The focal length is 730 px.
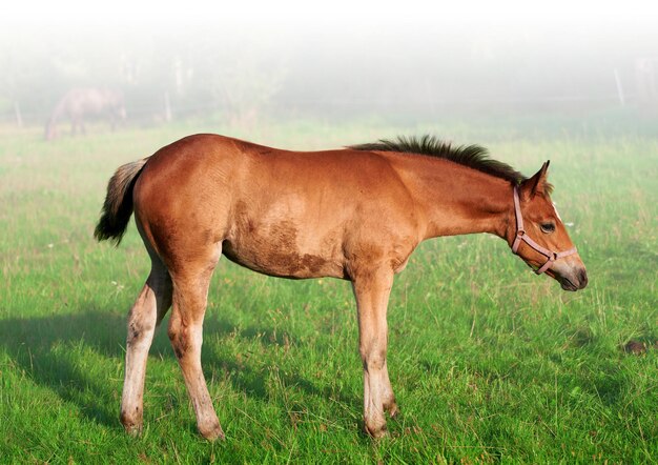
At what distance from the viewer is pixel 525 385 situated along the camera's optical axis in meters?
5.48

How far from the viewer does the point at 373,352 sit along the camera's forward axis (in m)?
4.76

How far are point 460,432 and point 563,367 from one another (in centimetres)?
180

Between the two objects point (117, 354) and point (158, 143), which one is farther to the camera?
point (158, 143)

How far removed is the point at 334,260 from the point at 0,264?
606cm

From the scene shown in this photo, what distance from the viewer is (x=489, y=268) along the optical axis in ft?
28.1

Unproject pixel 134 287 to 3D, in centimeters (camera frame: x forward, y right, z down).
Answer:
(831, -223, 63)

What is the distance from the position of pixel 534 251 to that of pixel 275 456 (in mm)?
2426

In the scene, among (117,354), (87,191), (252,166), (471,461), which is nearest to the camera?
(471,461)

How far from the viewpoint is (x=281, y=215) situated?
4.73 metres

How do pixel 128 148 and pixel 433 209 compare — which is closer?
pixel 433 209

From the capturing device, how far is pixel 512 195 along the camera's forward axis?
5.22 meters

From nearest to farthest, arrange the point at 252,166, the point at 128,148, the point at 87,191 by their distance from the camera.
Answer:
the point at 252,166 → the point at 87,191 → the point at 128,148

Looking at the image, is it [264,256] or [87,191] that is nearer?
[264,256]

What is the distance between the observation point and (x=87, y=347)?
6.27m

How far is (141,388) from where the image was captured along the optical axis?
4824 mm

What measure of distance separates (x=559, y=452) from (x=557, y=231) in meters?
1.69

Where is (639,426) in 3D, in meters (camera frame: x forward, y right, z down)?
(4.34, 1.85, 1.16)

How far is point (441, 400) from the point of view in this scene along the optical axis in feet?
16.9

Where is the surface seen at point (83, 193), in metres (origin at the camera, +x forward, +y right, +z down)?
(15.15, -5.10, -0.82)

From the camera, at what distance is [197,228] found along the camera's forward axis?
4.59 metres

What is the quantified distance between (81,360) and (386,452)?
2.91 metres

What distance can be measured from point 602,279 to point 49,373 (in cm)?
578
